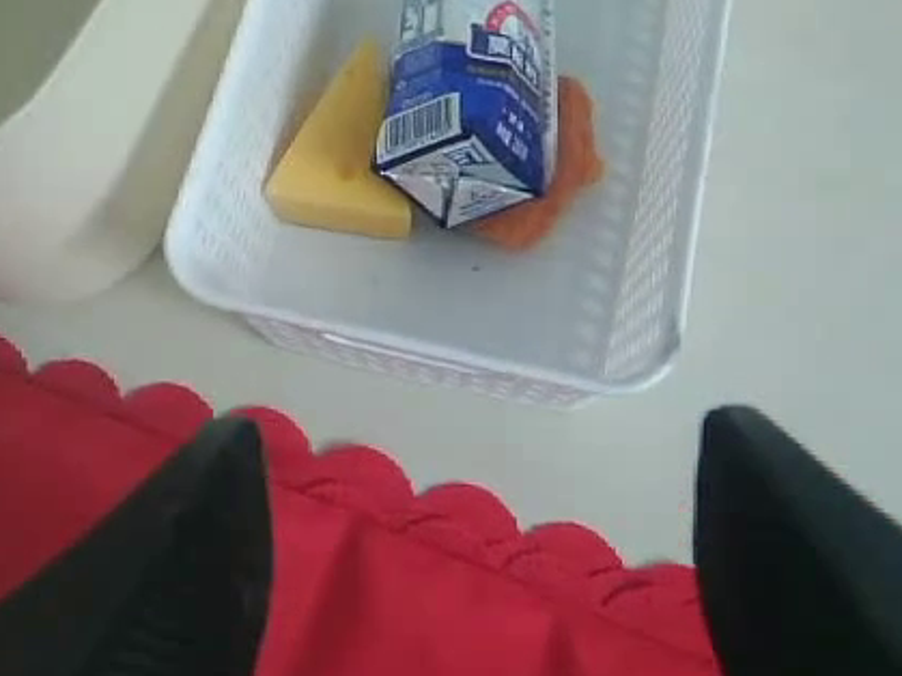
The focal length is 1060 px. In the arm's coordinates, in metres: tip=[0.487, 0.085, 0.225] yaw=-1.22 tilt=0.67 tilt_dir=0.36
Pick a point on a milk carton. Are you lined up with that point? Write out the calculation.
Milk carton: pixel (468, 76)
Spot straight below the gripper: (457, 521)
Gap right in the image: about 0.001 m
Gap up in the image: about 0.136 m
Image right, in the arm's axes = (cos(yaw), sin(yaw)) = (cos(-1.22), sin(-1.22)) = (0.344, -0.939)
Image up, in the arm's axes = (-sin(yaw), cos(yaw)) = (0.939, 0.344)
Move = gap right * image right + gap up * image up = 0.001 * (0.344, -0.939) + 0.136 * (0.939, 0.344) = (0.128, 0.046) m
New position = tip + move = (0.487, 0.085) + (0.128, 0.046) = (0.615, 0.131) m
Distance to move = sqrt(0.128^2 + 0.046^2) = 0.136 m
Lined up (within 0.02 m)? 0.136 >= 0.02, so no
